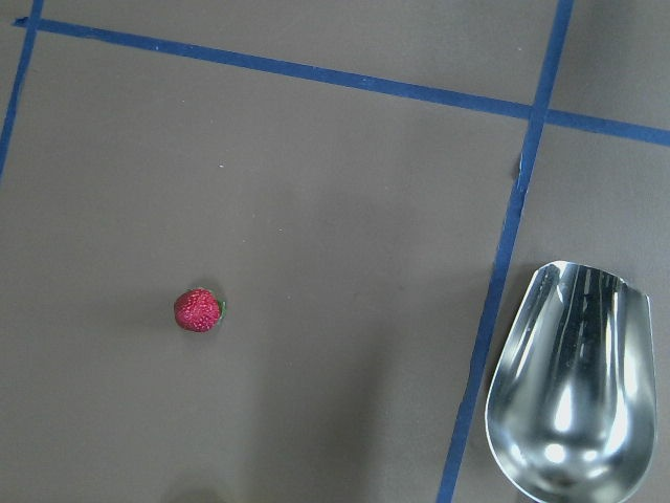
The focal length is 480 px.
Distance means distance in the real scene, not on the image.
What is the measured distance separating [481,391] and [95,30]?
0.40 metres

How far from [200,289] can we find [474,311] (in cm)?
19.5

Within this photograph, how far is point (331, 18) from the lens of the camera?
0.36m

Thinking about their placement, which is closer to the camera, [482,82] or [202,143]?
[482,82]

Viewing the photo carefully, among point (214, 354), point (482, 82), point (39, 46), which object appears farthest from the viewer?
point (39, 46)

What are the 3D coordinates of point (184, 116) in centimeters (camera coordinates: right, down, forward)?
(-11.6, -10.2, 37.2)

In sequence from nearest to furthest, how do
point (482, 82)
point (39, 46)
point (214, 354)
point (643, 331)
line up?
point (643, 331), point (482, 82), point (214, 354), point (39, 46)

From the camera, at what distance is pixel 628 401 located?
30.1 cm

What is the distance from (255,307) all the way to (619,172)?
269mm

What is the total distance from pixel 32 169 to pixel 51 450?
22.4cm

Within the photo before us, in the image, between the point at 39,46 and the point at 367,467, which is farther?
the point at 39,46

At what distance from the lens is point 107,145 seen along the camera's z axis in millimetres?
381

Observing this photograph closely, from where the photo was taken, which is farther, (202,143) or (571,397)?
(202,143)

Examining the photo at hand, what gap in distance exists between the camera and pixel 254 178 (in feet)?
1.19

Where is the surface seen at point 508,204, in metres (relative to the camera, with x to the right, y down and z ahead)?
(0.119, -0.031, 0.334)

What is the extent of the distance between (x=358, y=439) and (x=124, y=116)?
0.30 m

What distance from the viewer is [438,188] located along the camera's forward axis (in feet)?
1.12

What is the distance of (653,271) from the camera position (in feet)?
1.04

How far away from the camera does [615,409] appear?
11.86 inches

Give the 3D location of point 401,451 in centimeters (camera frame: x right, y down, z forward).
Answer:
(4.6, 14.1, 34.0)

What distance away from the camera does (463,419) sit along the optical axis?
0.34m

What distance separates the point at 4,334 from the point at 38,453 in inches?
3.86

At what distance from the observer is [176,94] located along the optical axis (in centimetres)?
37.3
